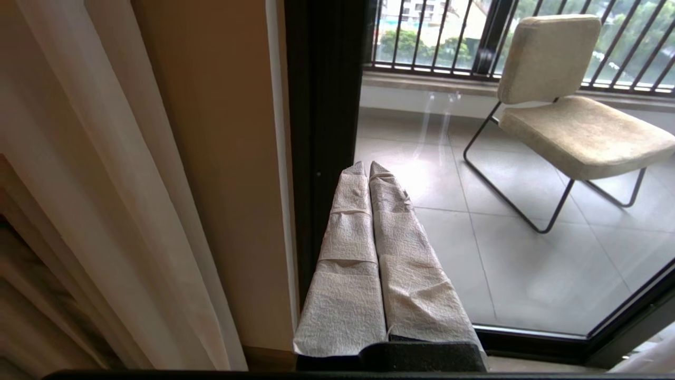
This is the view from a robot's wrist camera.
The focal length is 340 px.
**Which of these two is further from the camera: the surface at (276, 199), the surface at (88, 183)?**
the surface at (276, 199)

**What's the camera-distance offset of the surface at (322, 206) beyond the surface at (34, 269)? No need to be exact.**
27 cm

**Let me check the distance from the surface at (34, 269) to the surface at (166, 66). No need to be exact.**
40 cm

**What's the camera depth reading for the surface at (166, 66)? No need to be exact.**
47 cm

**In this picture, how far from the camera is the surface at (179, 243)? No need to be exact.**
55 cm

